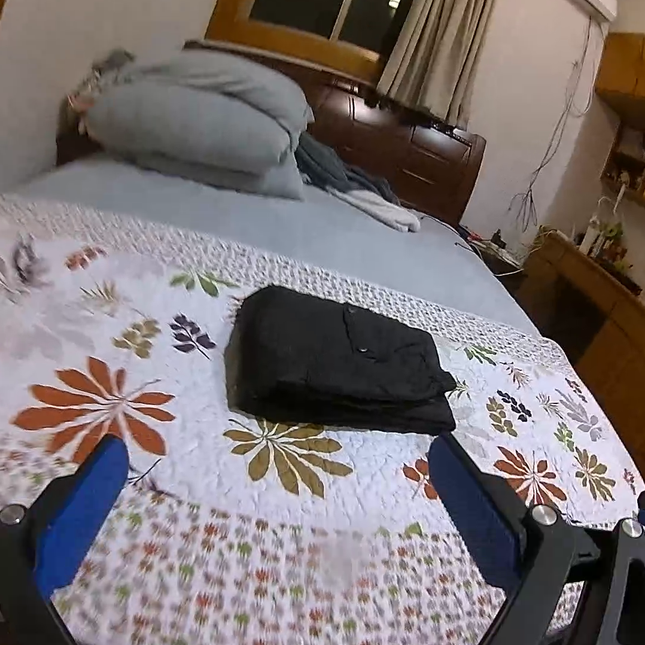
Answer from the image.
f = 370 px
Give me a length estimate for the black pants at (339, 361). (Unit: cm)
33.0 centimeters

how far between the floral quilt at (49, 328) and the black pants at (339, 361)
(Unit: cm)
39.3 centimeters

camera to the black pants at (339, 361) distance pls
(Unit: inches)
19.0 inches

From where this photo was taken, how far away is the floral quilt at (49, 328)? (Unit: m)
0.420 meters

